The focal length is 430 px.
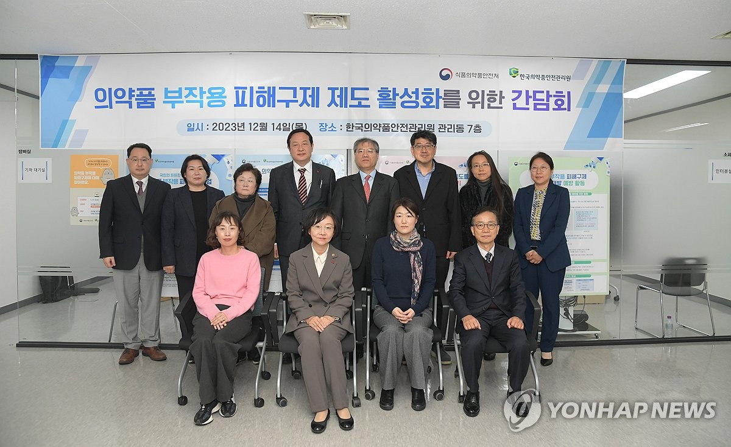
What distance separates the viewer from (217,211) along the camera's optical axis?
12.0 feet

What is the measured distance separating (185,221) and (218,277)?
883mm

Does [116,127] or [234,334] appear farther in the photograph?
[116,127]

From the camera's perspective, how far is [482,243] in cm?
332

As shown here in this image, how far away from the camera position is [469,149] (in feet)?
14.0

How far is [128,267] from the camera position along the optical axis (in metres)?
3.85

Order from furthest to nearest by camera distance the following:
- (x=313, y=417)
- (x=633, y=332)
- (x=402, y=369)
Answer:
(x=633, y=332) > (x=402, y=369) > (x=313, y=417)

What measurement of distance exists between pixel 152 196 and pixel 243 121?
1109 millimetres

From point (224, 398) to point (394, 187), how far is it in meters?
2.08

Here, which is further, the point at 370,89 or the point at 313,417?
the point at 370,89

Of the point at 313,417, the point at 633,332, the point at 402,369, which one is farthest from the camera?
the point at 633,332

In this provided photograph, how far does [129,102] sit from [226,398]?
3087mm

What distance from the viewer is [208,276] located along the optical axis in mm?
3193

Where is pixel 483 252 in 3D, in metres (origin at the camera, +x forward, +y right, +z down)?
(3.33, 0.92, 0.23)

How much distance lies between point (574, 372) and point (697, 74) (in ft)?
11.2

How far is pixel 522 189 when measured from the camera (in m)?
3.98

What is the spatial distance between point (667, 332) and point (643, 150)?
1.92 meters

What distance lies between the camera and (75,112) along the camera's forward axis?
423 centimetres

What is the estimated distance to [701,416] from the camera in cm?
294

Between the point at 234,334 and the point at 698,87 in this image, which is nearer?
the point at 234,334

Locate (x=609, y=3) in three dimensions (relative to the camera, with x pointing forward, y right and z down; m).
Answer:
(3.21, 1.84, -1.66)

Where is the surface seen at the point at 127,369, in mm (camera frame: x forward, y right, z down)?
(3709, -2074, 1277)

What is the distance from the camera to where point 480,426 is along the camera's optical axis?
9.16 ft
